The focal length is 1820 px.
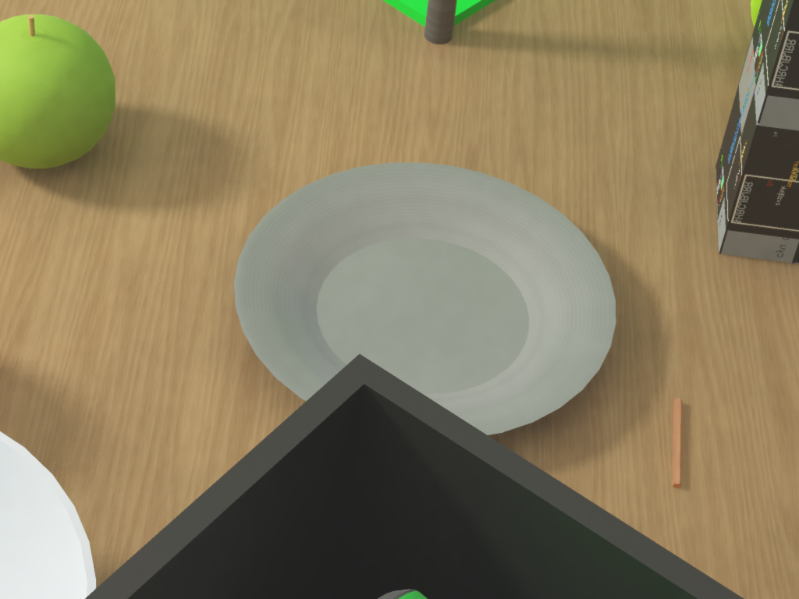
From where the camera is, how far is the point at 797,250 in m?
0.85

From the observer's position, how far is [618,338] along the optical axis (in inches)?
31.96

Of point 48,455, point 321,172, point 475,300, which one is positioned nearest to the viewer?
point 48,455

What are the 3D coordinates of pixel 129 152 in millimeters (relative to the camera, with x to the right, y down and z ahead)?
(-129, -70, 870)

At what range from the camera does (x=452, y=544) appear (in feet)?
1.88

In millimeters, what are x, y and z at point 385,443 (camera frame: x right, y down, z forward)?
(-4, 45, 566)

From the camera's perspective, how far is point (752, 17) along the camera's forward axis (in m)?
0.95

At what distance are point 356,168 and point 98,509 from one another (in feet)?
0.71

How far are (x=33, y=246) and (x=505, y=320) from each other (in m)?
0.21

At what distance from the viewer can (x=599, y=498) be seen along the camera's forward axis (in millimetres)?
748

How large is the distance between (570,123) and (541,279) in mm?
122

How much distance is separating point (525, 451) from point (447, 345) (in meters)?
0.06

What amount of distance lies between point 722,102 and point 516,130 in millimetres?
113

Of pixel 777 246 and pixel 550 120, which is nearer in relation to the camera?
pixel 777 246

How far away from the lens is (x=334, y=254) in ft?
2.71

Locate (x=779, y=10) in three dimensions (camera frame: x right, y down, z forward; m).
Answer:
(0.162, -0.123, 0.778)

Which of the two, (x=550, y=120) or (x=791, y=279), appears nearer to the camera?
(x=791, y=279)

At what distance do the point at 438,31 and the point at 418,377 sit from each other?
0.23m

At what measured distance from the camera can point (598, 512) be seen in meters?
0.53

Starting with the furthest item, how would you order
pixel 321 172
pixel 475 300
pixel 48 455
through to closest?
pixel 321 172, pixel 475 300, pixel 48 455

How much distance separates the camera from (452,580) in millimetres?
586

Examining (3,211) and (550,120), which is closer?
(3,211)

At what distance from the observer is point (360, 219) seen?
0.84m
